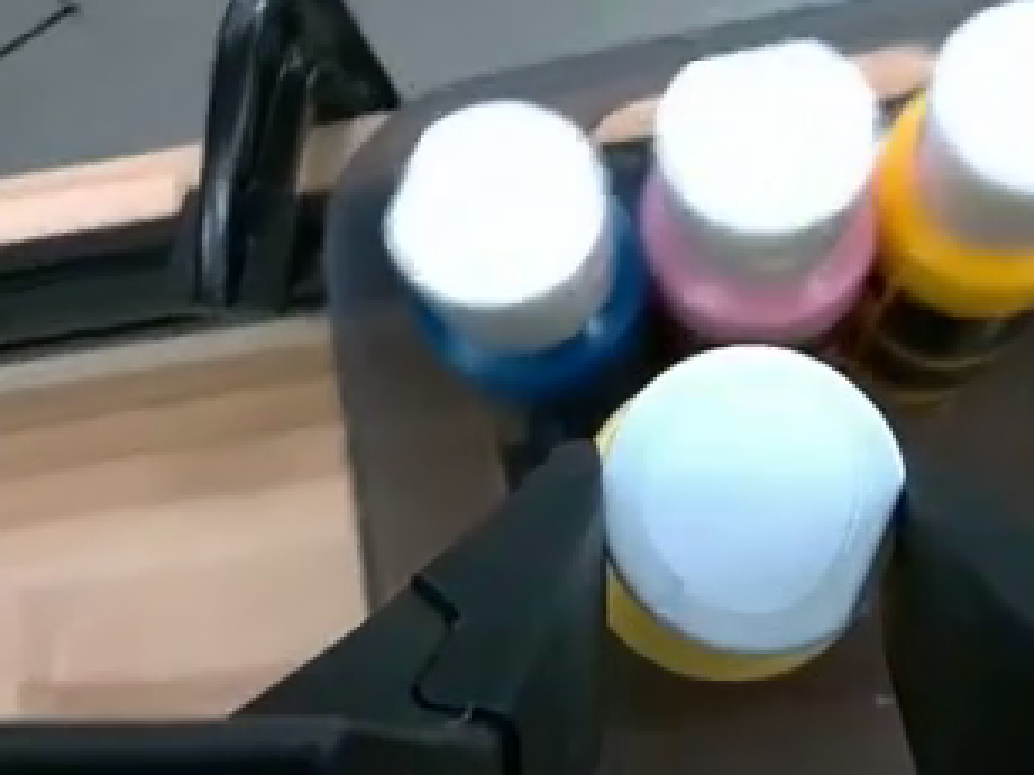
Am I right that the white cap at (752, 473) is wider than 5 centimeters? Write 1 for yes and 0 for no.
0
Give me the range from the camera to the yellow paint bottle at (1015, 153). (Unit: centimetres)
13 centimeters
